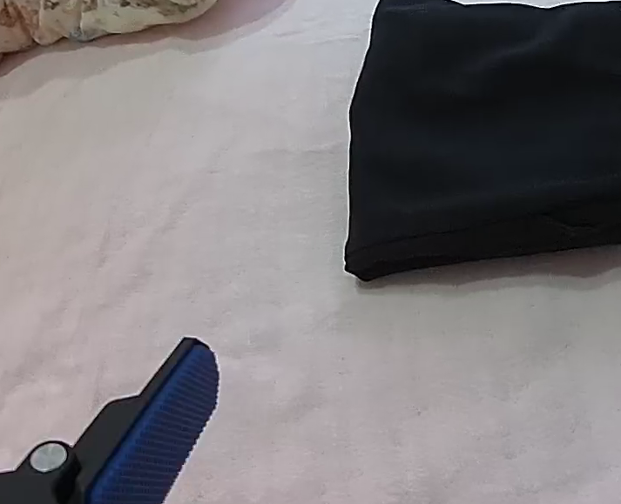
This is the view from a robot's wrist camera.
**In this image, which is closer: point (142, 460) or point (303, 301)? Format: JSON**
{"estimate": "point (142, 460)"}

**Length of the straight line joining point (142, 460) and point (604, 61) in mm? A rough figure will do. Format: JSON**
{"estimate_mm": 354}

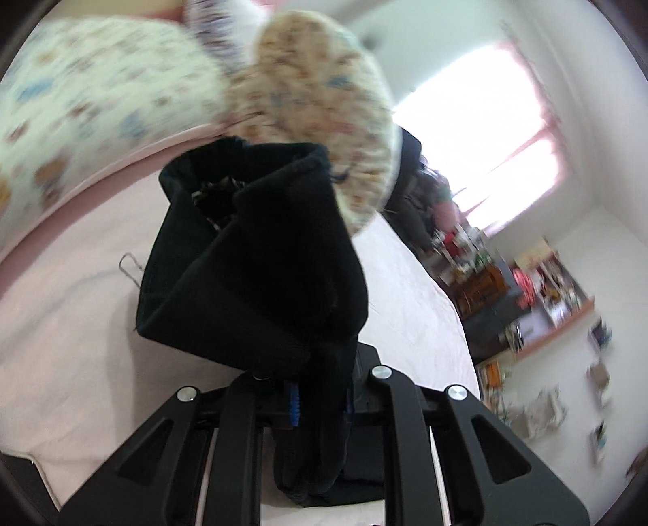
**In this image, which is closer: point (480, 221) or point (258, 353)? Format: JSON**
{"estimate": "point (258, 353)"}

**Length of the straight line joining point (141, 268) and point (370, 110) in mm? A rough figure will do. Format: JSON**
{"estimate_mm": 458}

